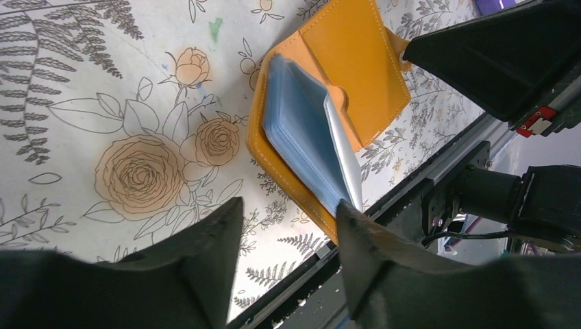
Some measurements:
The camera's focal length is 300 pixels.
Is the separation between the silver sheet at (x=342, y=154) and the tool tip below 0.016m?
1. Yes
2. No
2.
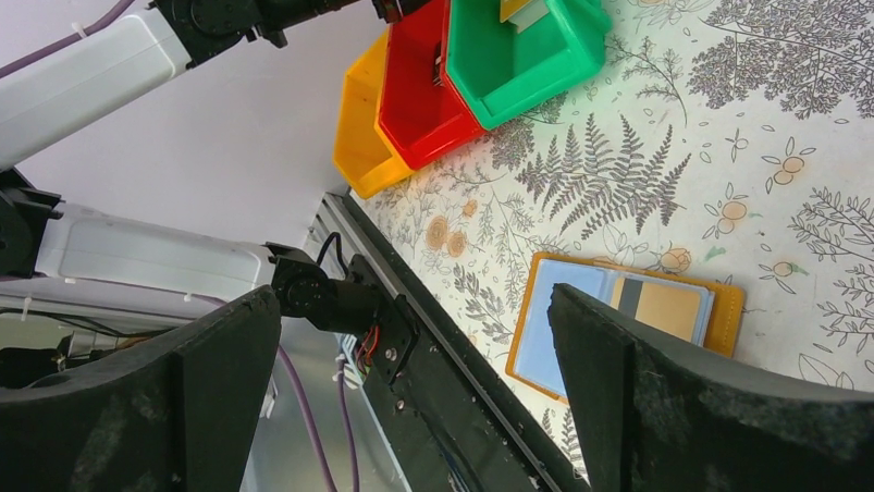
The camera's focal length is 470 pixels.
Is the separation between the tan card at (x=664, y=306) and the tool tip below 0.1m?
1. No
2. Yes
1.
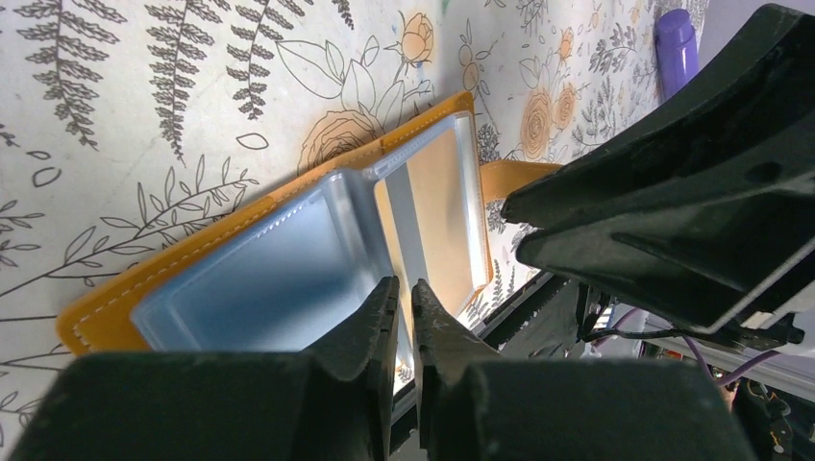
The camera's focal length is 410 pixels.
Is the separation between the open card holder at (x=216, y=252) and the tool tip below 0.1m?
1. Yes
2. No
1.
